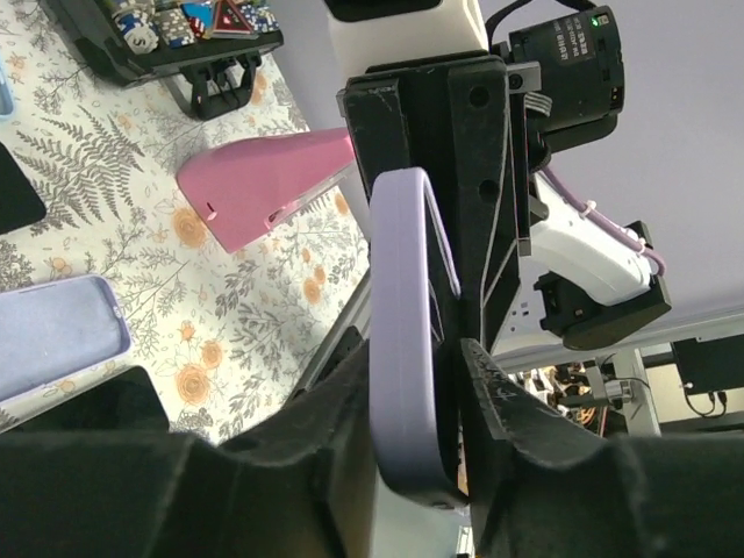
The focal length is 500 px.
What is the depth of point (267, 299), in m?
0.640
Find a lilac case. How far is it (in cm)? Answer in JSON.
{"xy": [400, 340], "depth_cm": 9.6}
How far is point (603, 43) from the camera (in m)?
0.246
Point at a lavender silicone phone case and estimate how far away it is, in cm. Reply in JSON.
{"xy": [18, 337], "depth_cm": 36.7}
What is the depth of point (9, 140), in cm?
39.9
